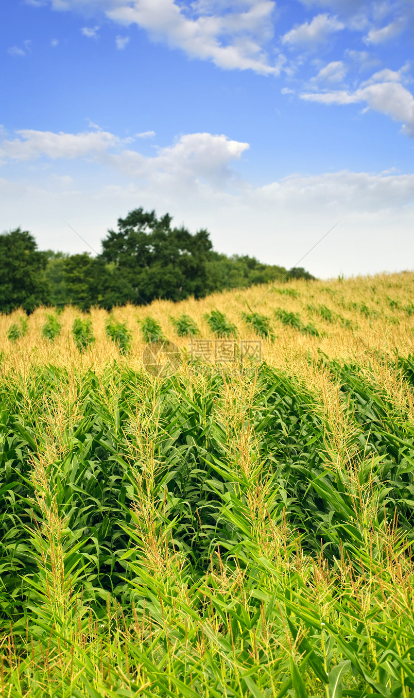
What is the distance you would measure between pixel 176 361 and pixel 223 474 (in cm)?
326

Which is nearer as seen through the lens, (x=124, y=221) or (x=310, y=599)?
(x=310, y=599)

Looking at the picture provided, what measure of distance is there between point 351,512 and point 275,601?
1.26 metres

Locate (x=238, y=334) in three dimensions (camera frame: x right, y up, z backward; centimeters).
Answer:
(62, 28, -770)

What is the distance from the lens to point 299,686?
1.21 metres

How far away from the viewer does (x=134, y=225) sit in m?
32.2

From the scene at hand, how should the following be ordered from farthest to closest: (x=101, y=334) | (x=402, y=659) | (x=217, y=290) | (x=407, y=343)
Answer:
(x=217, y=290), (x=101, y=334), (x=407, y=343), (x=402, y=659)

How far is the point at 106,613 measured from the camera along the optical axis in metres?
2.50

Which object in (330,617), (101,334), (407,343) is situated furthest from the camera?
(101,334)

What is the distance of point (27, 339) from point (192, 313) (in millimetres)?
5212

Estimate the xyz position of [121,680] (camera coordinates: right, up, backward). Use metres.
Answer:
(-0.33, -1.27, -1.45)

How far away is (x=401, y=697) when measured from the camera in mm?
1322

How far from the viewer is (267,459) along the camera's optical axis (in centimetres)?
375

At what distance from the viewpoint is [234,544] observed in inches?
108

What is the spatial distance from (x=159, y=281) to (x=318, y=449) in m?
25.5

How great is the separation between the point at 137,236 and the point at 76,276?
14112mm

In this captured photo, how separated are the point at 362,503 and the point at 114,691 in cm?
157

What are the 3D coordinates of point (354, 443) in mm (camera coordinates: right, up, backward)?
(1283, -823, -3385)

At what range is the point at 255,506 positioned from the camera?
6.91 ft

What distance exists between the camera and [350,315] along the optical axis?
11.4 meters

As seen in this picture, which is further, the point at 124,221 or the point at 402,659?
the point at 124,221

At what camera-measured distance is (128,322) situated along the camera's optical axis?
514 inches

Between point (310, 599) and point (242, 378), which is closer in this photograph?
point (310, 599)
